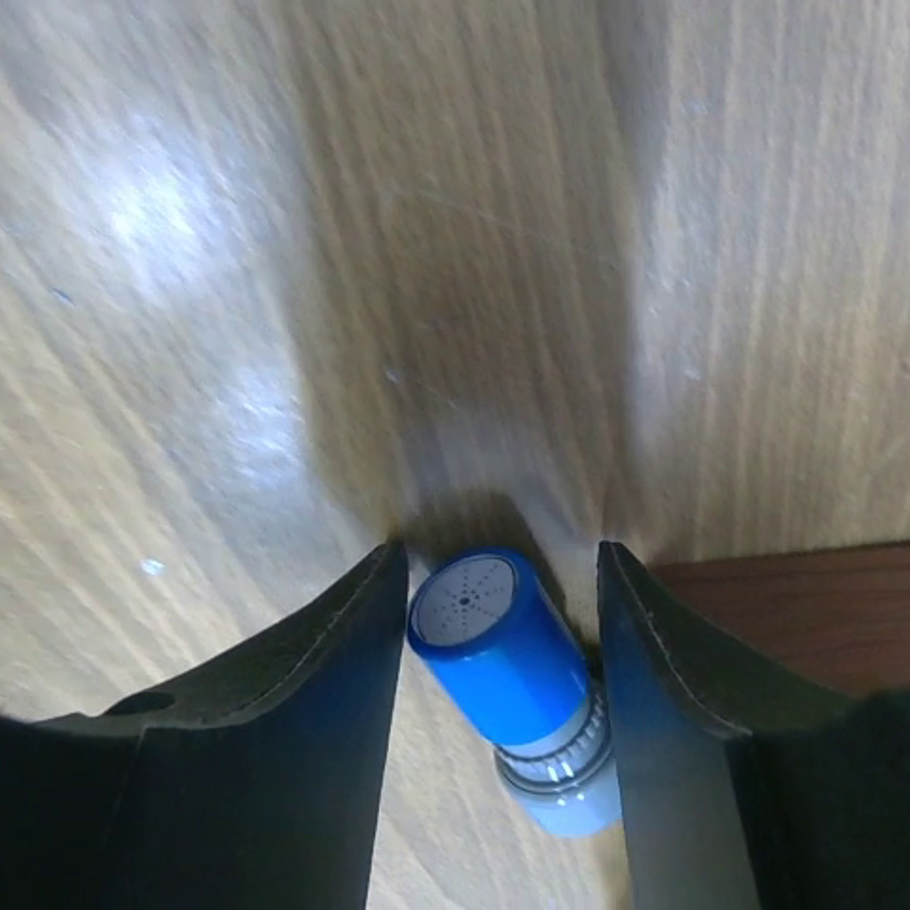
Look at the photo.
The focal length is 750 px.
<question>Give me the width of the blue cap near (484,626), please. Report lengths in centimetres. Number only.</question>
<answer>2.6</answer>
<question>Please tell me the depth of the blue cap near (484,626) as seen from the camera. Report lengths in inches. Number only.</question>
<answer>5.4</answer>
